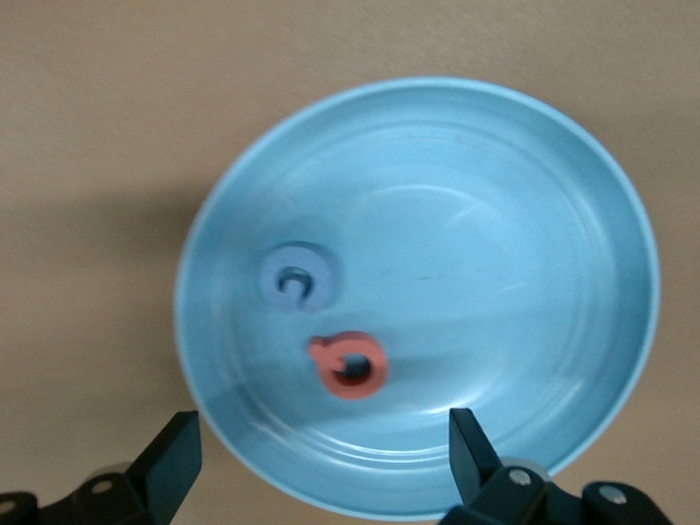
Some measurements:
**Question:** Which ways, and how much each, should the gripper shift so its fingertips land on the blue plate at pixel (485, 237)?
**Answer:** right by 69 millimeters, up by 68 millimeters, forward by 28 millimeters

